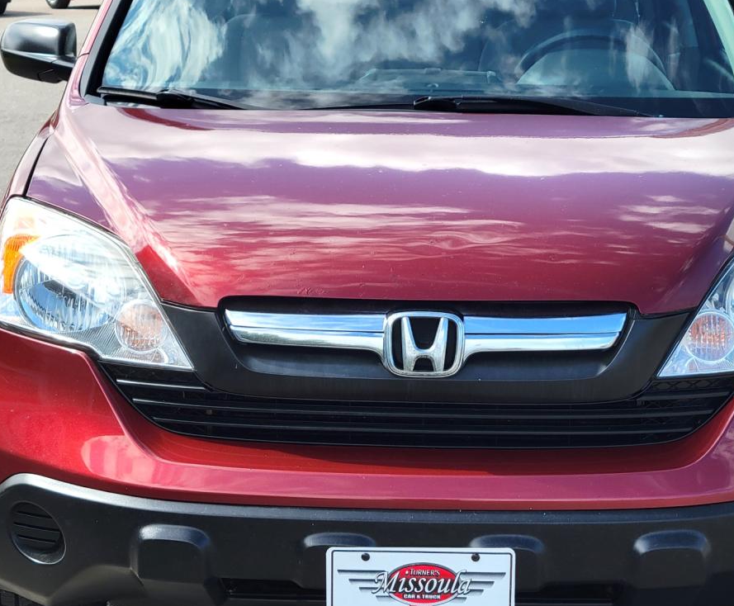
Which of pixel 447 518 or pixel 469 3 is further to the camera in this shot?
pixel 469 3

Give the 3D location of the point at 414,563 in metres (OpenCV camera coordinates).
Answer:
(0.08, 0.44, 2.44)

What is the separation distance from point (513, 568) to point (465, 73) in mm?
1415

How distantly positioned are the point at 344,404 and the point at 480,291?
0.31 meters

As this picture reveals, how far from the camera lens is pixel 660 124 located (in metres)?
3.19

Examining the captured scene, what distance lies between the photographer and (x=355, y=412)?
251 centimetres

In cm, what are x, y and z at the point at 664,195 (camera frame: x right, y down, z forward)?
(57, -21, 274)

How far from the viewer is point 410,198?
2691 mm

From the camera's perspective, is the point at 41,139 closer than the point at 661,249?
No

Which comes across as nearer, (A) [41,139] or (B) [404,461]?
(B) [404,461]

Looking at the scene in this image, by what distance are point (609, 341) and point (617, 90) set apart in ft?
3.59

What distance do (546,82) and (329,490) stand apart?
4.57 ft

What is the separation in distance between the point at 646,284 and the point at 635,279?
23 mm

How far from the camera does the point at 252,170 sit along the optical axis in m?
2.84

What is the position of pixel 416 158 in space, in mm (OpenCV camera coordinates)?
(100, -292, 2889)

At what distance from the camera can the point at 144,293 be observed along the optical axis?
2591mm

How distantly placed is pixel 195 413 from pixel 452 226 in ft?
1.87

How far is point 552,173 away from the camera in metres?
2.82

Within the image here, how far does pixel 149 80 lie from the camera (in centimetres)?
345

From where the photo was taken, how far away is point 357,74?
341 centimetres

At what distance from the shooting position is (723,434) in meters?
2.48
